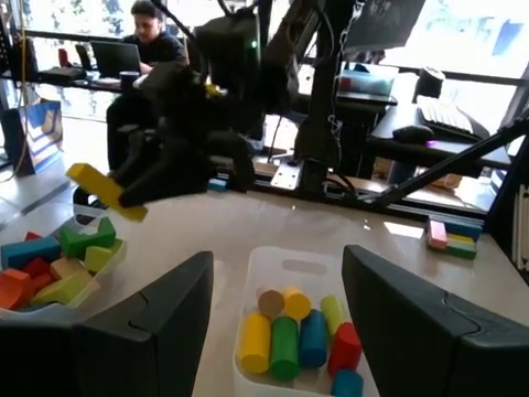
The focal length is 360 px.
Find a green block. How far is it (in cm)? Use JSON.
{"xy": [76, 242], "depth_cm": 42.7}
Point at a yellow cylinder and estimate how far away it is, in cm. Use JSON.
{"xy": [255, 342], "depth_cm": 37.3}
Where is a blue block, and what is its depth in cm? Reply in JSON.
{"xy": [20, 253], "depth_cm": 41.4}
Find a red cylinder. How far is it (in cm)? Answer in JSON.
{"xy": [345, 352], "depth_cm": 34.9}
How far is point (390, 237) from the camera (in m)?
0.65
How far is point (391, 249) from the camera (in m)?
0.62
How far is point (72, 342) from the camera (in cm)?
3.4
